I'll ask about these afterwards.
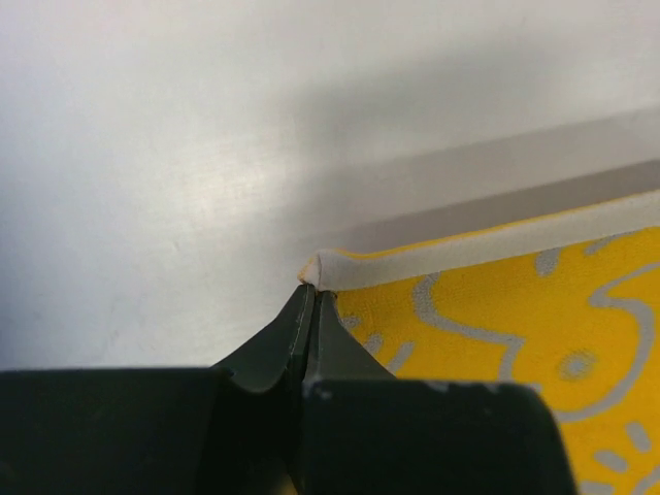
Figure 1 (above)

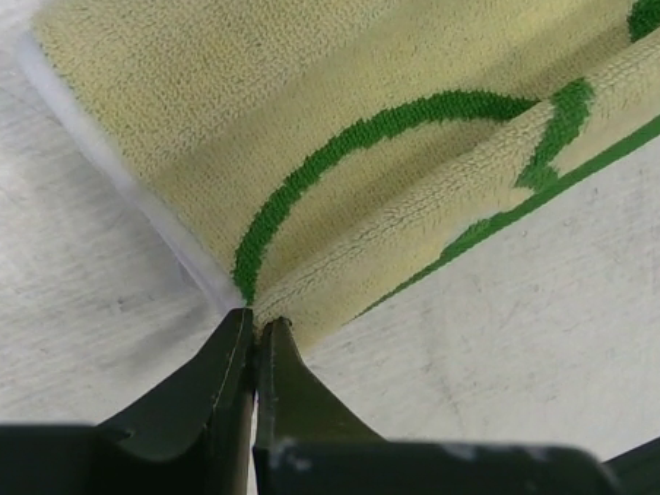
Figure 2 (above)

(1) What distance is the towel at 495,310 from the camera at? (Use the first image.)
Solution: It's roughly 17.8 cm from the lens.
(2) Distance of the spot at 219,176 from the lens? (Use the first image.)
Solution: Roughly 18.8 cm.
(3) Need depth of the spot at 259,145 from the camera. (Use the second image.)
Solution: Maybe 14.4 cm.
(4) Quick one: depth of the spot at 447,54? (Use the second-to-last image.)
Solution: About 17.6 cm from the camera.
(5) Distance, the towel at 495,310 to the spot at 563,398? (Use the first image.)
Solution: Straight line: 6.1 cm.
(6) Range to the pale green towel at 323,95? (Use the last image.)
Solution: About 14.4 cm.
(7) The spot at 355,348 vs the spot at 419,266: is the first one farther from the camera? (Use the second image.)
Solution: Yes.
